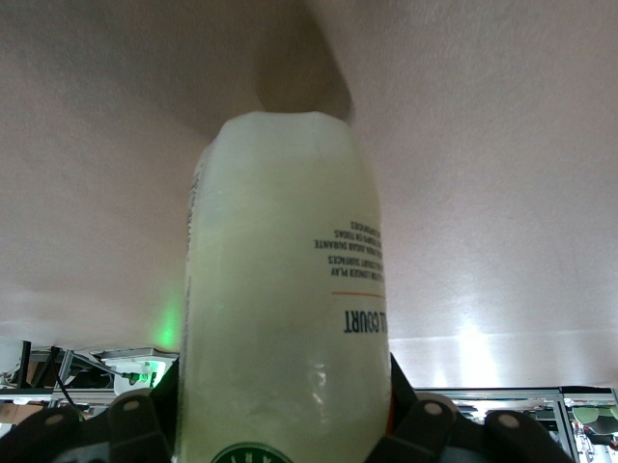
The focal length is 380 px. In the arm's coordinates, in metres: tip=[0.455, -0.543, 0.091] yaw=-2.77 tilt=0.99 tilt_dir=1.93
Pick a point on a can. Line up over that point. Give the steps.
Can: at (285, 289)
Where the gripper would land: (294, 186)
Error right in the picture ≈ 0.004 m
Error up in the picture ≈ 0.074 m, ignoring height (the point only appears below the landing spot because of the viewpoint)
Picture right, in the arm's axes = (cos(yaw), sin(yaw)) = (cos(-2.77), sin(-2.77)) = (-0.932, -0.363)
Picture up, in the arm's axes = (-sin(yaw), cos(yaw)) = (0.363, -0.932)
Move = error right · picture right + error up · picture up = 0.004 · (-0.932, -0.363) + 0.074 · (0.363, -0.932) = (0.023, -0.070) m
Goal = tip + move = (0.455, -0.543) + (0.023, -0.070) = (0.478, -0.613) m
Distance to move = √(0.023² + (-0.070)²) = 0.074 m
Lined up to begin with (within 0.02 m)? 0.074 ≥ 0.02, so no
